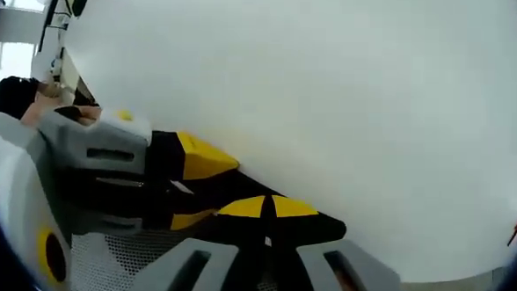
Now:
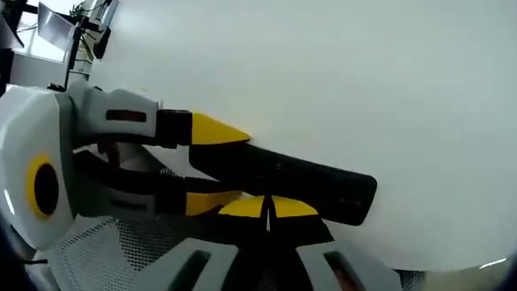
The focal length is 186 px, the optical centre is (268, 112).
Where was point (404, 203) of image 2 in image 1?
[369, 225]
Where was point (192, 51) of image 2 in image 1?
[182, 32]
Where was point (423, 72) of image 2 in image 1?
[421, 120]
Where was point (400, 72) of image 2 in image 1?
[401, 116]
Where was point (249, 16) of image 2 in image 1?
[256, 6]
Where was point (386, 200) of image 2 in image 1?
[355, 221]
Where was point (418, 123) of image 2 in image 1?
[402, 165]
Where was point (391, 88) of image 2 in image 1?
[388, 129]
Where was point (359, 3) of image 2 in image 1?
[384, 29]
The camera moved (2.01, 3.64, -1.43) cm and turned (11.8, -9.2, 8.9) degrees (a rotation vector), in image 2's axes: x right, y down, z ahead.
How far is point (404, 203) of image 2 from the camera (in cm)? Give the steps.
Same point in image 1: (369, 225)
Lens distortion: too large to triangulate
Estimated depth ~ 9.9 cm
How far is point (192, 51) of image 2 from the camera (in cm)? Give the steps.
Same point in image 1: (182, 32)
Lens distortion: too large to triangulate
Estimated depth ~ 18.4 cm
